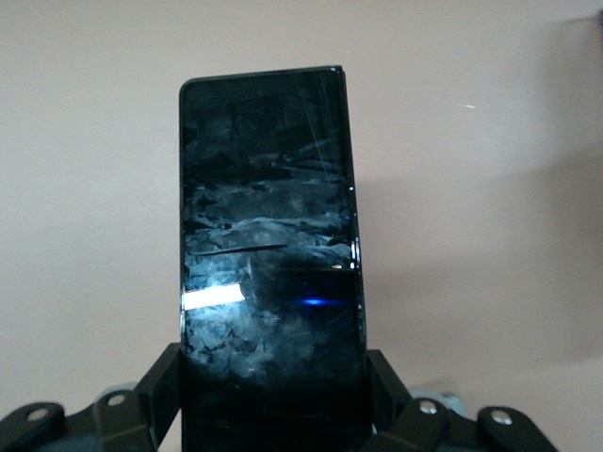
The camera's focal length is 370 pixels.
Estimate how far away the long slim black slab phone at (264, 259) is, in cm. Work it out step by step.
True span ≈ 7.0 cm
Opposite edges: (181, 261), (359, 258)
Span in pixels = √((359 − 181)² + (261 − 258)²) = 178 px
Distance = focal length × true span ÷ span in pixels = 370 × 7.0 ÷ 178 = 14.6 cm
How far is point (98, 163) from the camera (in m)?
0.359
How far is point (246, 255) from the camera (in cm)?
14.3
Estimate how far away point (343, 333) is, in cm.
13.6
